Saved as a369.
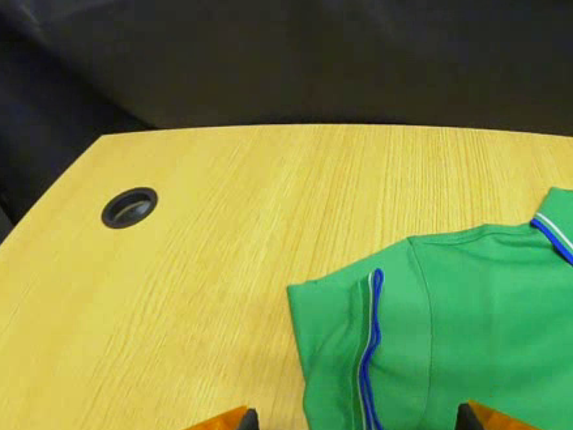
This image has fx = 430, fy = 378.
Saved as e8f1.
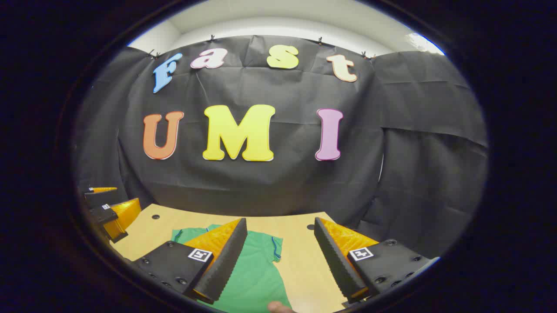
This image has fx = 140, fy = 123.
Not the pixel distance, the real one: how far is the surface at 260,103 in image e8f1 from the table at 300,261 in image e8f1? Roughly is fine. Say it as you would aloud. seventy-nine centimetres
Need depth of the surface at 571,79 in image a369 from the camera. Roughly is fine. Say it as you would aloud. twenty-nine centimetres
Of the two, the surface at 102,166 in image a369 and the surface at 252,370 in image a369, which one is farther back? the surface at 102,166 in image a369
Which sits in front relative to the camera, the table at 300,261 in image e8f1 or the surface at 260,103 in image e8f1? the table at 300,261 in image e8f1
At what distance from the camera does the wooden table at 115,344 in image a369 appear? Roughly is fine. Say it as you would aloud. twenty-three centimetres
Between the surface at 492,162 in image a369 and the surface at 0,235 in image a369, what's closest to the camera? the surface at 492,162 in image a369
